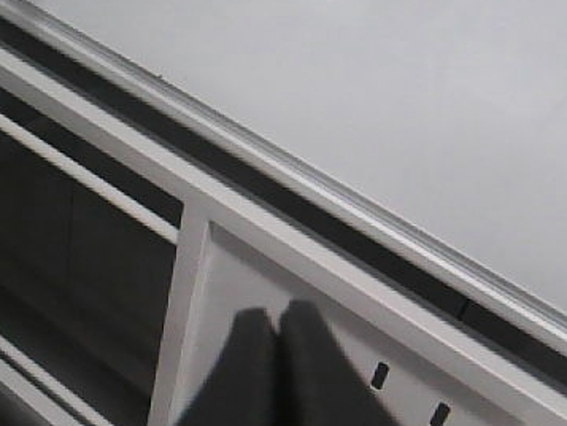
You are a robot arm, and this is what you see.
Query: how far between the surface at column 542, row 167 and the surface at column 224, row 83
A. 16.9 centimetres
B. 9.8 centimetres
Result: A. 16.9 centimetres
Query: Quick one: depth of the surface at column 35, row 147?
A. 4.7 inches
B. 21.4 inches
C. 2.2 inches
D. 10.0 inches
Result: B. 21.4 inches
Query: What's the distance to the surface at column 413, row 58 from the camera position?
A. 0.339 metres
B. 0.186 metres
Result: A. 0.339 metres
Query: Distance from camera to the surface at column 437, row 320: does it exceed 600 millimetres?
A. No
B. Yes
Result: A. No
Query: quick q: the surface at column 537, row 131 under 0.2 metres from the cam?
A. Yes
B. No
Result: B. No
